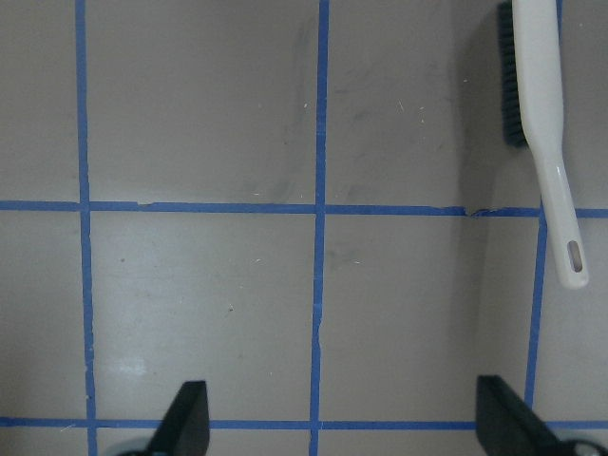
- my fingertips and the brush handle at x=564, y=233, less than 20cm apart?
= No
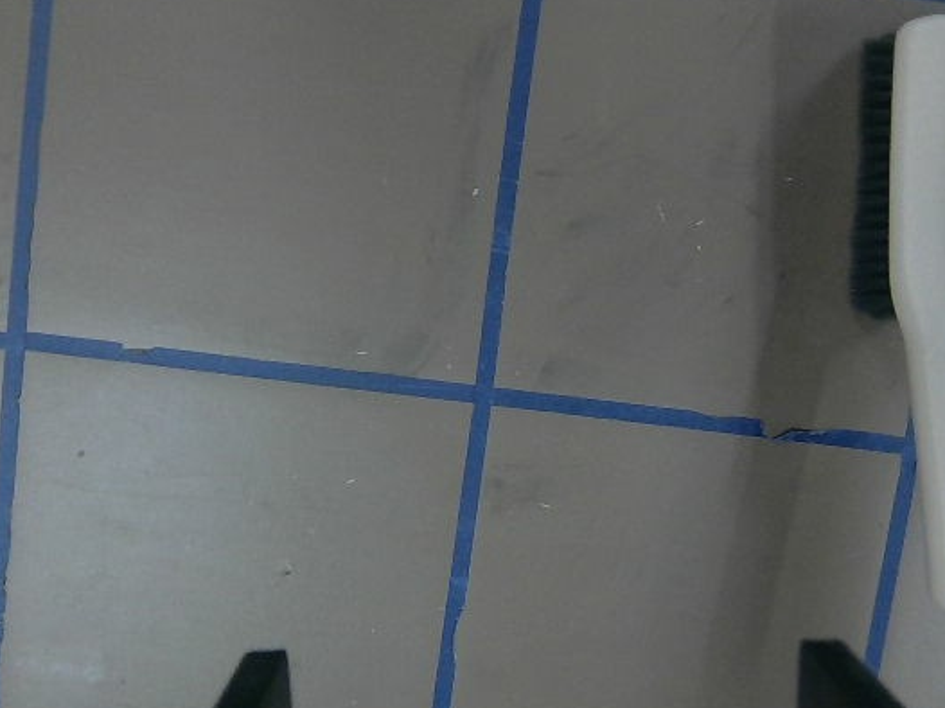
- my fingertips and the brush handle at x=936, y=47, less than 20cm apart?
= No
